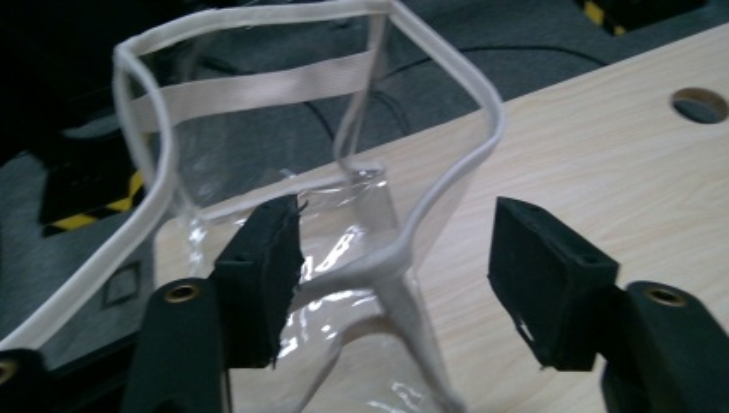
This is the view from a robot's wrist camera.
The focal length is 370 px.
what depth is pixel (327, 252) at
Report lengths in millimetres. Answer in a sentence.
Relative to the camera, pixel (327, 252) sits at a depth of 340 millimetres.
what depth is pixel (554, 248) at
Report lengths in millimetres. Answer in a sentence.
Relative to the camera, pixel (554, 248) sits at a depth of 75 millimetres.
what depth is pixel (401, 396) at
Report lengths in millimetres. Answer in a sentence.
Relative to the camera, pixel (401, 396) sits at a depth of 273 millimetres.
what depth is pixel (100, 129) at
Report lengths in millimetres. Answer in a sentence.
Relative to the camera, pixel (100, 129) sits at a depth of 1438 millimetres.
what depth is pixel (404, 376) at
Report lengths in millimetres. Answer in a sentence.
Relative to the camera, pixel (404, 376) sits at a depth of 279 millimetres.
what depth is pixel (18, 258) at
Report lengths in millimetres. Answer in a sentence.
Relative to the camera, pixel (18, 258) sits at a depth of 1196 millimetres.
